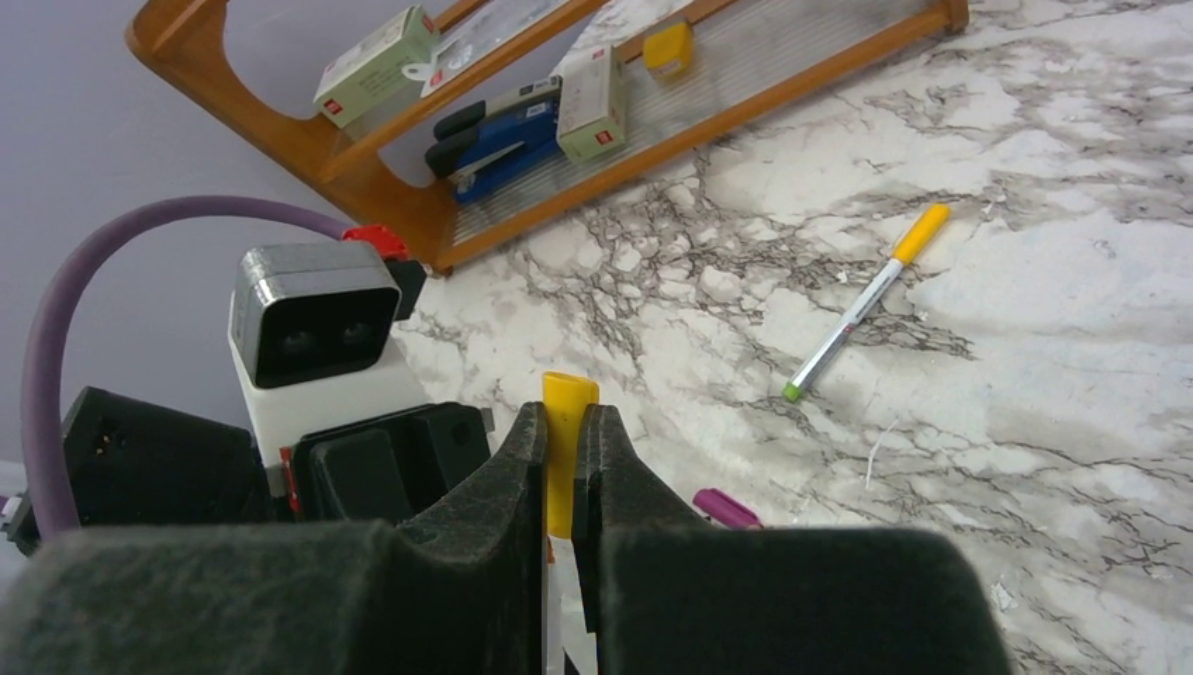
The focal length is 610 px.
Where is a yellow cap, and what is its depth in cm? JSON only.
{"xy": [930, 224], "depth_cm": 35.4}
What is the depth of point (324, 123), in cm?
53.1
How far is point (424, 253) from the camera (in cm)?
59.8
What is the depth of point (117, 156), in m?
0.525
